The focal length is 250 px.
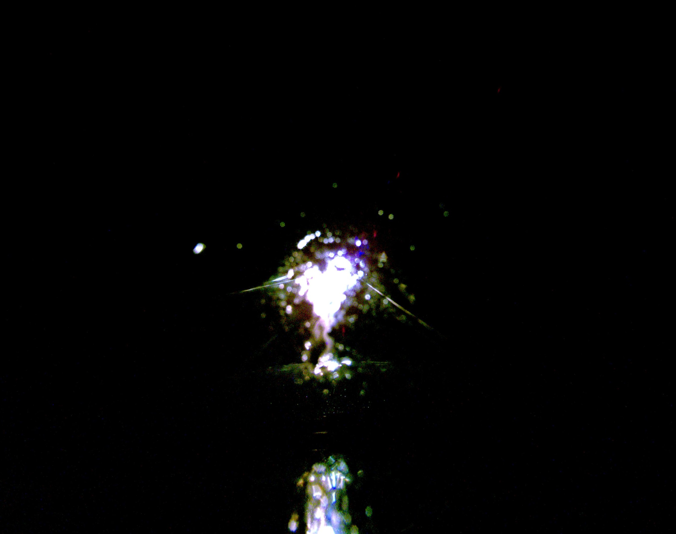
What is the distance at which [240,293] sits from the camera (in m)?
17.7

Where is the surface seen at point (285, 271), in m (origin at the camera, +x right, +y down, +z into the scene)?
(-7.87, 0.87, 34.86)

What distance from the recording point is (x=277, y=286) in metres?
23.1

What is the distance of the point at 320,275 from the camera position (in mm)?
34016

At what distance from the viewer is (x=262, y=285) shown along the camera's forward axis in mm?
22661

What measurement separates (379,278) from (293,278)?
556 inches

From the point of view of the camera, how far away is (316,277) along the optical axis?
34275mm

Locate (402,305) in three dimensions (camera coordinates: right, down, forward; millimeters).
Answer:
(2268, 1495, 9594)

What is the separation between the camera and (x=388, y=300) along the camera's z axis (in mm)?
11725

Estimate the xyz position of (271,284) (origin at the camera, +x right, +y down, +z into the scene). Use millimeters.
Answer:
(-7219, 1868, 25474)

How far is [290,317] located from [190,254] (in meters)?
83.2

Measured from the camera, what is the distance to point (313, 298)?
13044 millimetres

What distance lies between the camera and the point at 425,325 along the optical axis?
21.5 ft

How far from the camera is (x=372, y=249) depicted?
2457 centimetres
